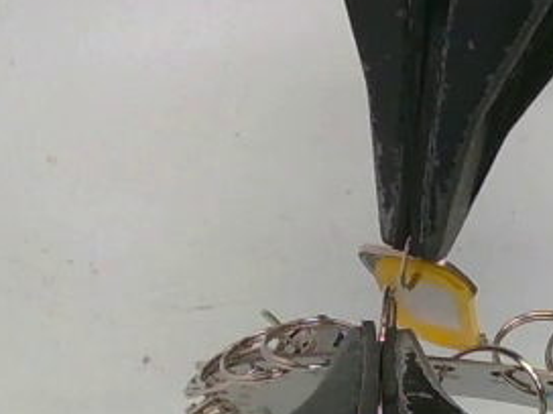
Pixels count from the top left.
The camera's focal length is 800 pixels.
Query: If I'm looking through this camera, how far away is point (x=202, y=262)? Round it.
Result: About 40 cm
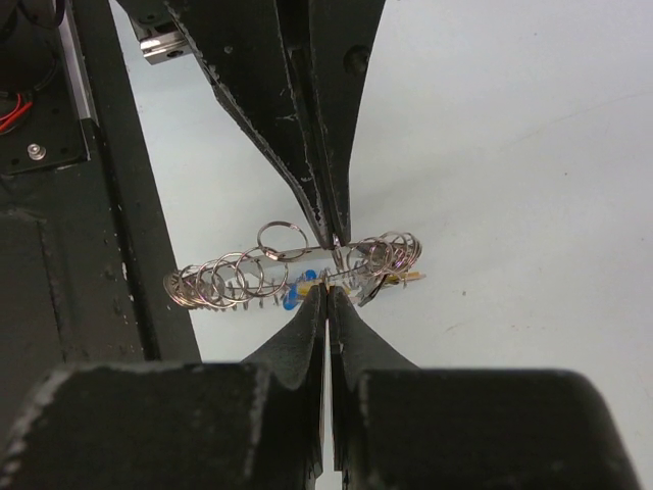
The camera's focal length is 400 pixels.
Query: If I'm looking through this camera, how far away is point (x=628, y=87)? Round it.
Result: About 47 cm
